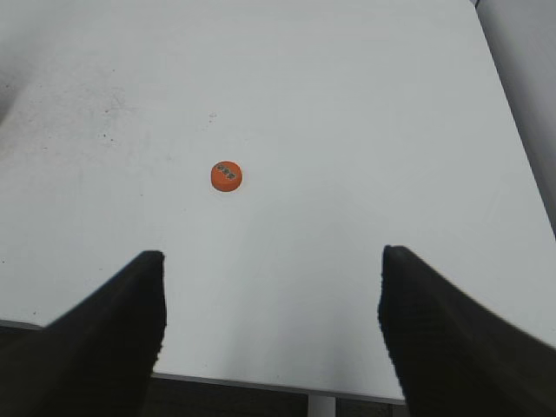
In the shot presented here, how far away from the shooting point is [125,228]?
14.57 inches

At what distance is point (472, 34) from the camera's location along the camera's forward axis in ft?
1.932

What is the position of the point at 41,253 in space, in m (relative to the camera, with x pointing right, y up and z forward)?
(-0.194, -0.049, 0.350)

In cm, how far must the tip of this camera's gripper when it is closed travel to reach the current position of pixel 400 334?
3.6

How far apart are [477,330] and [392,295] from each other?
0.108 feet

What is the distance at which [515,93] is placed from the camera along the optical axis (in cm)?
55.7

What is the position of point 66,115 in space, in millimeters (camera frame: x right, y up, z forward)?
(-219, 79, 441)

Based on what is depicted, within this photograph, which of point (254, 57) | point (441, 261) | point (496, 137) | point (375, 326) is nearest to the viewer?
point (375, 326)

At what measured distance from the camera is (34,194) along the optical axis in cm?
38.3

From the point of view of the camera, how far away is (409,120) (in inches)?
18.86

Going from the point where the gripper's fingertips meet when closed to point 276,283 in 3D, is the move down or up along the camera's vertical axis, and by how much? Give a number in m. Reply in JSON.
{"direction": "down", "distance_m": 0.050}

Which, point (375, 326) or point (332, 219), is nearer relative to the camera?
point (375, 326)

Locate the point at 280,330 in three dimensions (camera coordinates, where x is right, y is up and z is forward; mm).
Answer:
(0, -106, 329)

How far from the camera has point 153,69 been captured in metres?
0.494

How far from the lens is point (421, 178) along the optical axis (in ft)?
1.414

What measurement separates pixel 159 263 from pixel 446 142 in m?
0.418

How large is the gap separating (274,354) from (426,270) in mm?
242

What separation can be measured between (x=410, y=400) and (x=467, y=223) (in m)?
0.335

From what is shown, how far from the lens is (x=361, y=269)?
1.200ft

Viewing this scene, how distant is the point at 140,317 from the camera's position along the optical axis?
3.85 inches

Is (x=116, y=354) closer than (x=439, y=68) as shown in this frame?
Yes

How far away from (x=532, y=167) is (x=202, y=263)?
400 millimetres

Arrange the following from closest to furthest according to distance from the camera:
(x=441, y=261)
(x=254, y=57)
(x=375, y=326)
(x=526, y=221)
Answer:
(x=375, y=326) → (x=441, y=261) → (x=526, y=221) → (x=254, y=57)

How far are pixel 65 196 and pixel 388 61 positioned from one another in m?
0.401

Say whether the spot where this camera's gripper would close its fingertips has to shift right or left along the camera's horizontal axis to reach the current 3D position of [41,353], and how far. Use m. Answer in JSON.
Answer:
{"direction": "left", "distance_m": 0.039}

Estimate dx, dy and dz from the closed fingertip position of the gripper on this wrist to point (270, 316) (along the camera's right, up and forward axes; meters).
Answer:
(-0.006, -0.072, 0.214)

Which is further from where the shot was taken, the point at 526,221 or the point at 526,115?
the point at 526,115
